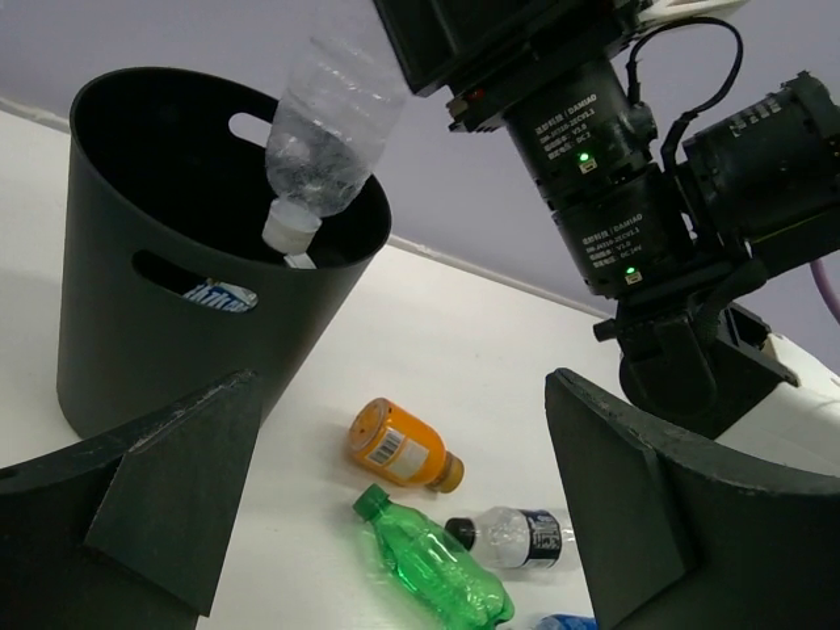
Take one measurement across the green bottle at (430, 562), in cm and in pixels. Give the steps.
Physical size ≈ 5.5 cm
Opposite edges: (406, 587), (454, 540)
Size in the image = √((454 − 406)² + (587 − 540)²) = 67 px
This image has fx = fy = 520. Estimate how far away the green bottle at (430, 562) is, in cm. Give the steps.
Depth = focal length × physical size ÷ size in the image = 520 × 5.5 ÷ 67 = 42.7 cm
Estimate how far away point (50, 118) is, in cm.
62.5
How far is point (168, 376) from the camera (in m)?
0.321
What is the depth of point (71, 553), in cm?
6.9
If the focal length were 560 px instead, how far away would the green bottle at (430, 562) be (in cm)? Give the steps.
Depth = focal length × physical size ÷ size in the image = 560 × 5.5 ÷ 67 = 46.0 cm
